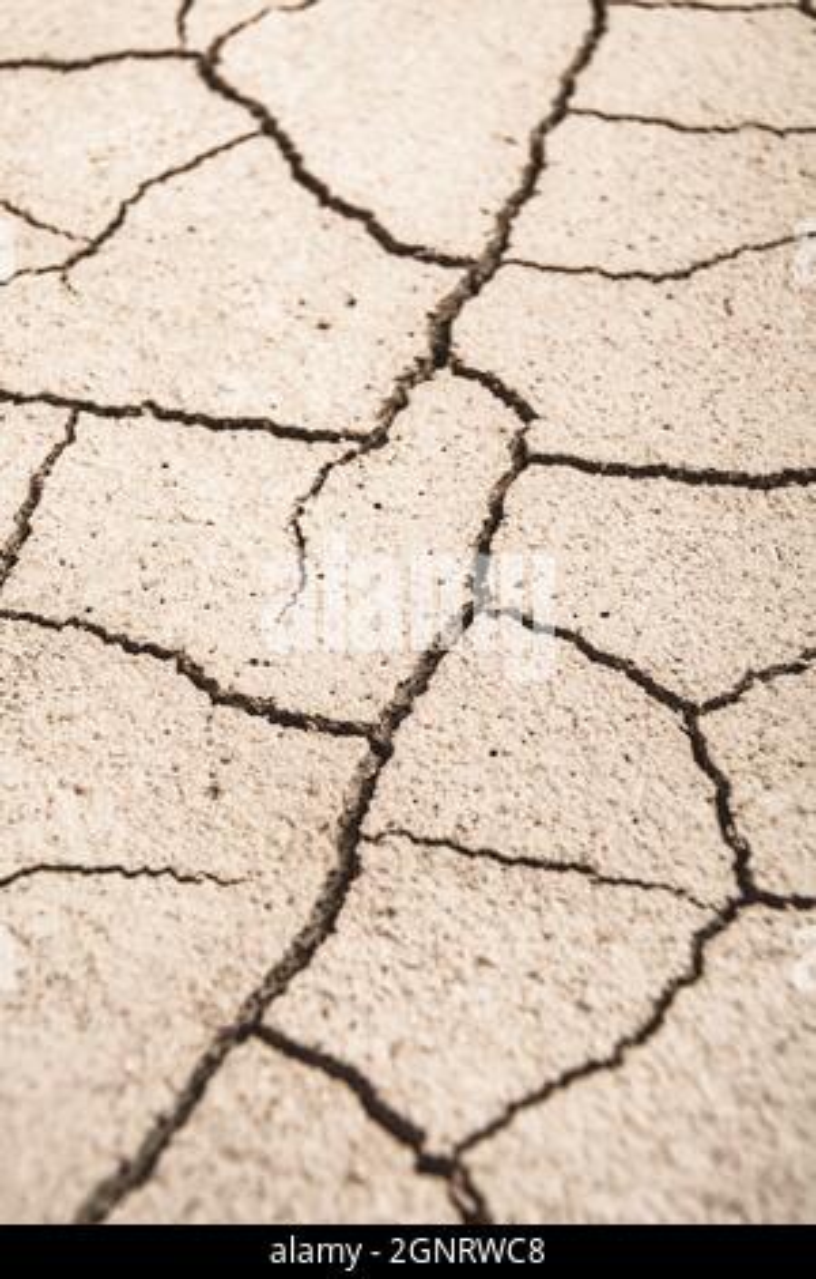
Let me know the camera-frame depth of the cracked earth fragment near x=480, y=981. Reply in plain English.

Somewhere near 44.6cm.

